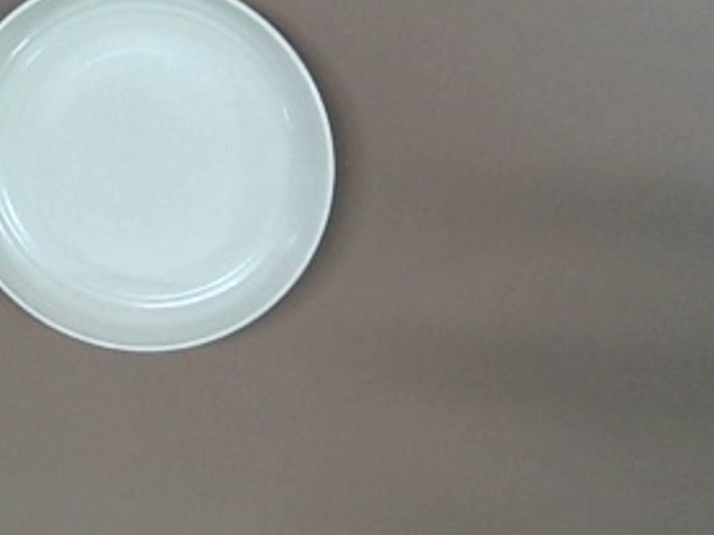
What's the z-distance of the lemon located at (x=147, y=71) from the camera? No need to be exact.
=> not in view
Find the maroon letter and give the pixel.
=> maroon letter not found
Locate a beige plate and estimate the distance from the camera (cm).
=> (x=139, y=162), 51cm
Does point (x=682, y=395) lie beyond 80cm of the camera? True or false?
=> false
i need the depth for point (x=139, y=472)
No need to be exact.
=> 58cm
